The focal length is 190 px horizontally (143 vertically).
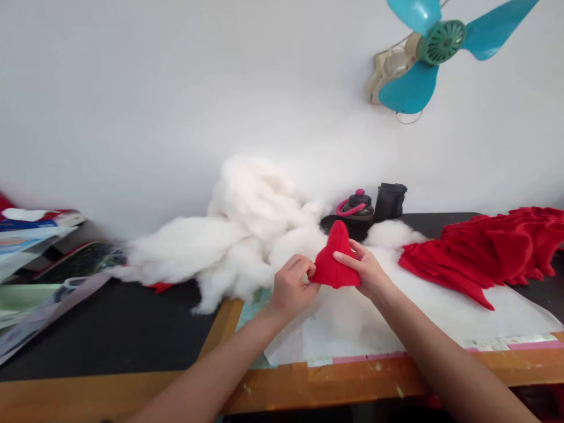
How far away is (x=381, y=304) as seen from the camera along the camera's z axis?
0.26m

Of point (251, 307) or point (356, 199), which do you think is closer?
point (251, 307)

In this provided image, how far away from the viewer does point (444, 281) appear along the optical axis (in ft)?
1.11

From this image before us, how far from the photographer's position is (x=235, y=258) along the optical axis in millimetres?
395

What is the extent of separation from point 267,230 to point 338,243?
0.644ft

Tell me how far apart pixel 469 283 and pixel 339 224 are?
32.4 cm

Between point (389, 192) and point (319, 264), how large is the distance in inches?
16.42

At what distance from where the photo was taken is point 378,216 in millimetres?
627

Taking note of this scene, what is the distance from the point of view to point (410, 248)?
0.41 meters

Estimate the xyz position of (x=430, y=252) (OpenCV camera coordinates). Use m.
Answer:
(0.349, 0.128, 0.384)

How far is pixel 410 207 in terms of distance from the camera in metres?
0.65

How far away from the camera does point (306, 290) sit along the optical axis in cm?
27.4

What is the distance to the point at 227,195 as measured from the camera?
0.44 m

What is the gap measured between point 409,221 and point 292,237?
577 mm

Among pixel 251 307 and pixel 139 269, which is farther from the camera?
pixel 139 269

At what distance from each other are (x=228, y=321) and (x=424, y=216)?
78.3 centimetres

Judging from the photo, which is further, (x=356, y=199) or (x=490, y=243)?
(x=356, y=199)

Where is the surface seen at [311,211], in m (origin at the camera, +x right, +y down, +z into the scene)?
(0.102, 0.001, 0.619)

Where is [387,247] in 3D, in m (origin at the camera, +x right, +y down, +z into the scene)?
(0.283, 0.128, 0.457)

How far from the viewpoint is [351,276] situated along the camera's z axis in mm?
272

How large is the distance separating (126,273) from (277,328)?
0.39 metres
